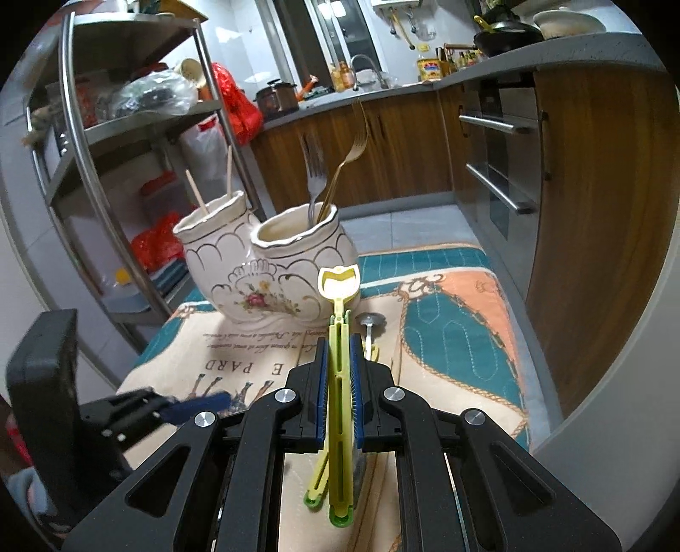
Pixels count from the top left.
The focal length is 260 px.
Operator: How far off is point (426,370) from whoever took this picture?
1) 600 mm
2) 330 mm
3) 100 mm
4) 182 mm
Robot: 4) 182 mm
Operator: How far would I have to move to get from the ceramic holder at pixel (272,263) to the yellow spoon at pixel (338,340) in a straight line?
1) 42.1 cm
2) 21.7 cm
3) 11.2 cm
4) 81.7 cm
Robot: 3) 11.2 cm
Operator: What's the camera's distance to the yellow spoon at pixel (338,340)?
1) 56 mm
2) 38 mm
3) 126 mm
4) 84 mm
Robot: 3) 126 mm
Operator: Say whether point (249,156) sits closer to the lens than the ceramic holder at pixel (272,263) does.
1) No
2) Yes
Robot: 1) No
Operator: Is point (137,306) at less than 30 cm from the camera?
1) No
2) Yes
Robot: 1) No
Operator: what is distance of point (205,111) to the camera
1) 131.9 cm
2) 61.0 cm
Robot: 2) 61.0 cm
